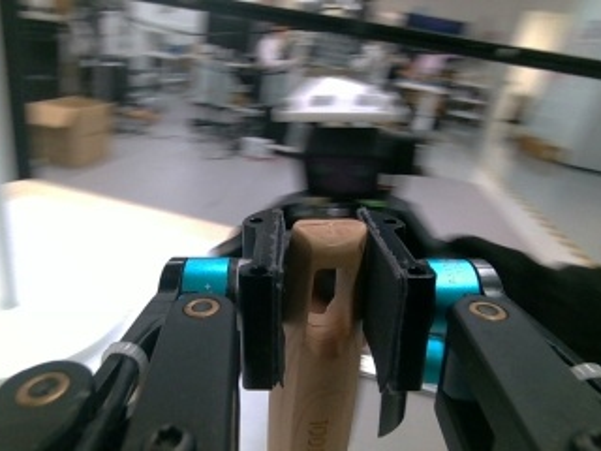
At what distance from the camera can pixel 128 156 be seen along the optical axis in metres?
2.851

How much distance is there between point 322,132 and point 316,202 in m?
0.033

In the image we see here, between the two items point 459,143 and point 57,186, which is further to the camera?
point 459,143

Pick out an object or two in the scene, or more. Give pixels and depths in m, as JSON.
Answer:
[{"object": "wooden handle", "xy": [318, 320], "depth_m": 0.098}]

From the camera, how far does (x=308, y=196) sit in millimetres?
204

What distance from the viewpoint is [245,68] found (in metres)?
3.687

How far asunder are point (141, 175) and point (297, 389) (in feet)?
8.776

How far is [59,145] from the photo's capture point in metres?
2.327

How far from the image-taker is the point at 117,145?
3.042 m

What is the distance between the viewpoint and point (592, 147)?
3832 mm

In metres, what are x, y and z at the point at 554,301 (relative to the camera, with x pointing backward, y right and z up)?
(-0.294, 0.179, -0.054)

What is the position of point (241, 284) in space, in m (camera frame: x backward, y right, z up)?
(-0.078, -0.011, -0.011)

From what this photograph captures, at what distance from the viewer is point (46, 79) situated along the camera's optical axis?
297.6cm

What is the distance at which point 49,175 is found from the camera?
228.9 centimetres

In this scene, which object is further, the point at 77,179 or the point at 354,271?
the point at 77,179

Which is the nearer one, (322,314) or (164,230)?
(322,314)

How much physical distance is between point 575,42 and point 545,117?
2.300 feet

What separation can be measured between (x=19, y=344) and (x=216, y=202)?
2.097 metres
